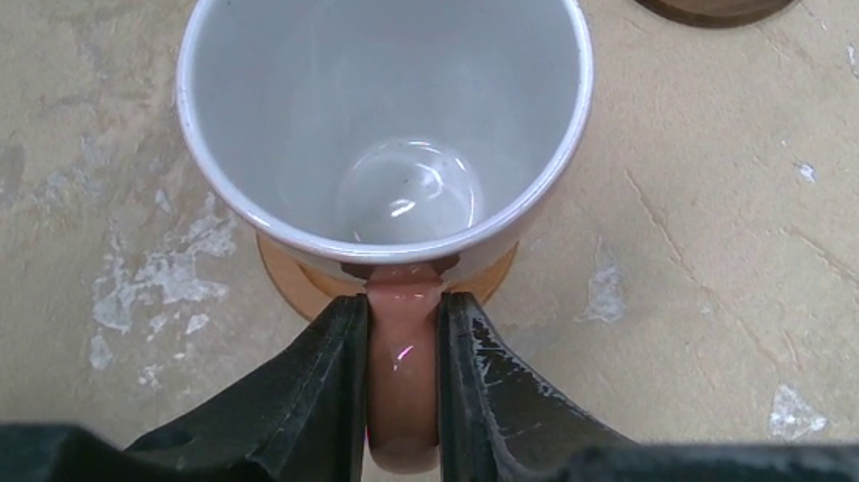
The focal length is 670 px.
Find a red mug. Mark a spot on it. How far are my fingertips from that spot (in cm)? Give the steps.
Where the fingertips would meet: at (407, 312), depth ≈ 14.8 cm
Red mug: at (388, 83), depth ≈ 18.1 cm
Ahead = object depth − fingertip depth = 18.1 − 14.8 = 3.3 cm
Right of the fingertips ≈ -0.7 cm
Down from the fingertips ≈ -5.6 cm
Distance = √(ahead² + right² + down²) = √(3.3² + (-0.7)² + (-5.6)²) = 6.5 cm
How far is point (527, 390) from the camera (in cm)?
9.0
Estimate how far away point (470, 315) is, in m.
0.126
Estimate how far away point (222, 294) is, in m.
0.226
